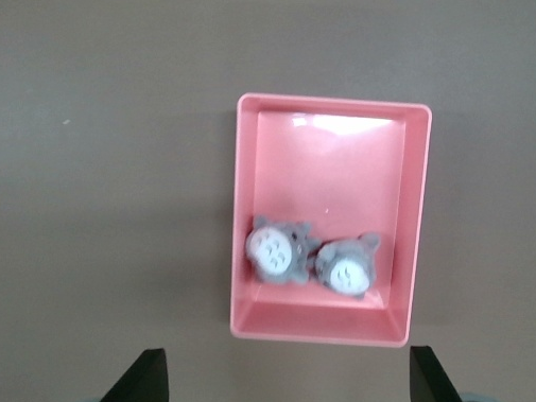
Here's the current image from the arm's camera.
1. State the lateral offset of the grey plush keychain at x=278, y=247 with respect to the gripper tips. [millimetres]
left: 36
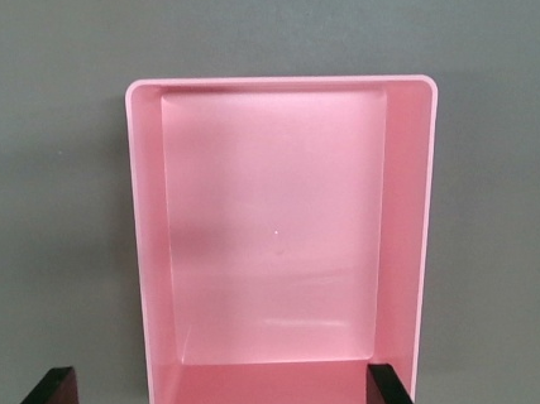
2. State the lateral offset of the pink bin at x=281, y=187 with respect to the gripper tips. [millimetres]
right: 41
